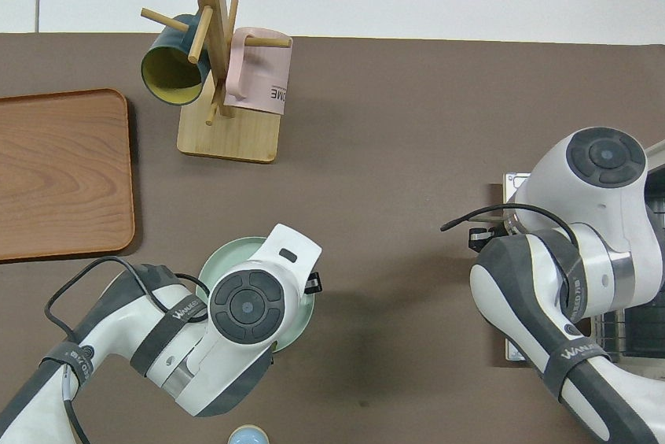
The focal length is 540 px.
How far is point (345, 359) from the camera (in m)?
0.842
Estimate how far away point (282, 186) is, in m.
0.869
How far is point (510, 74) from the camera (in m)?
0.883
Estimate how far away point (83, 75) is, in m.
0.880
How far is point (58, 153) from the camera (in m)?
0.860
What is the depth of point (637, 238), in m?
0.499
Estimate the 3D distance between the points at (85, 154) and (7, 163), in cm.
12.6
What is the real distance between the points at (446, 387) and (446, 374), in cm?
2.1
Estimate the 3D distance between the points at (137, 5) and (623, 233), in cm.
79.4
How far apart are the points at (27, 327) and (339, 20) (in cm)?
70.9
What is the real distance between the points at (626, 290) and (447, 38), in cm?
56.0
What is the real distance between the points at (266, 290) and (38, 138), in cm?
57.8
